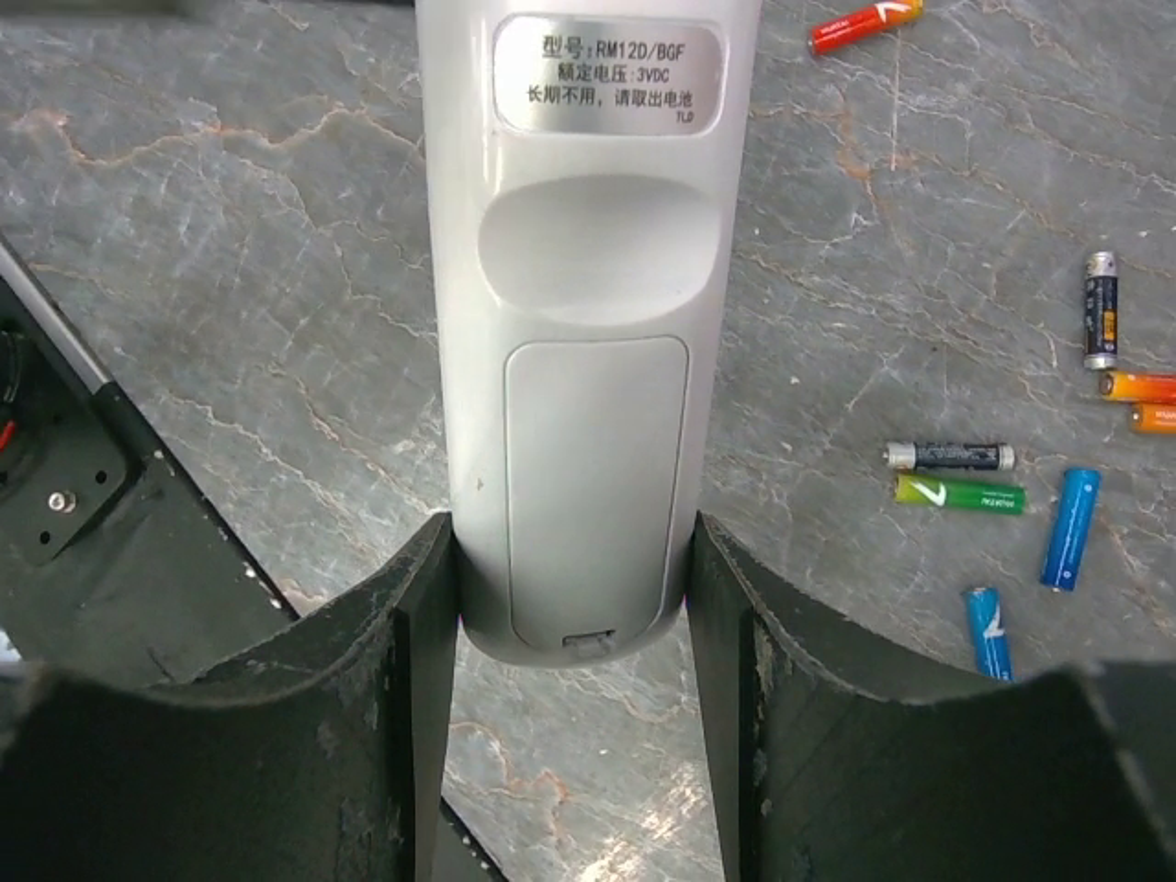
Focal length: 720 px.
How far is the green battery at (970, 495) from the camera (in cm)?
23.8
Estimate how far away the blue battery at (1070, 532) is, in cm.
24.8
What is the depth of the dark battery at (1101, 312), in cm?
26.1
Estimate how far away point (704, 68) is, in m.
0.086
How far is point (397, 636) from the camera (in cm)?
9.0
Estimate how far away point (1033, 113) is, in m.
0.273
